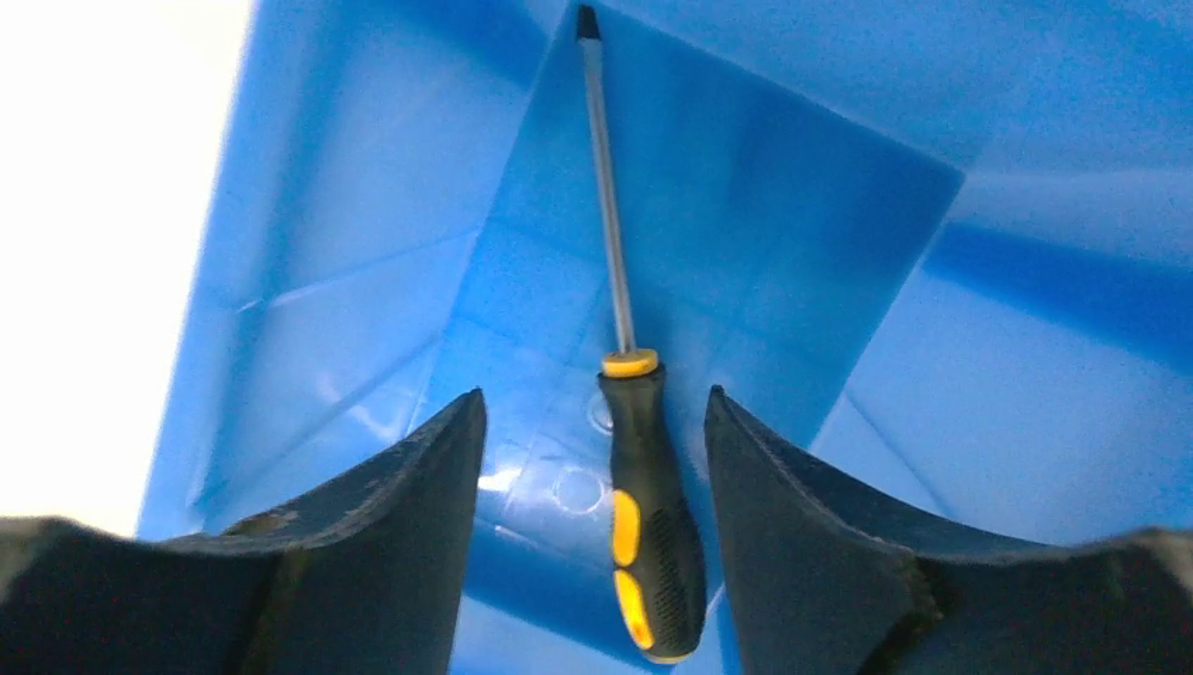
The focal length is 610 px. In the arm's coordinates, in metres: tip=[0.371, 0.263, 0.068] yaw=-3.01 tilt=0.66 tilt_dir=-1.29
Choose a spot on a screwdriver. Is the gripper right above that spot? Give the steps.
Screwdriver: pixel (656, 537)
Spot straight below the gripper: (611, 360)
Error right in the image ≈ 0.015 m
Error up in the image ≈ -0.054 m
Image right, in the arm's axes = (cos(yaw), sin(yaw)) = (cos(-3.01), sin(-3.01)) = (-0.991, -0.131)
Image up, in the arm's axes = (-sin(yaw), cos(yaw)) = (0.131, -0.991)
Move = error right × image right + error up × image up = 0.015 × (-0.991, -0.131) + (-0.054) × (0.131, -0.991) = (-0.022, 0.052) m
Goal = tip + move = (0.371, 0.263) + (-0.022, 0.052) = (0.349, 0.315) m
Length of the move = √((-0.022)² + 0.052²) = 0.056 m
Lined up (within 0.02 m)? 0.056 ≥ 0.02, so no
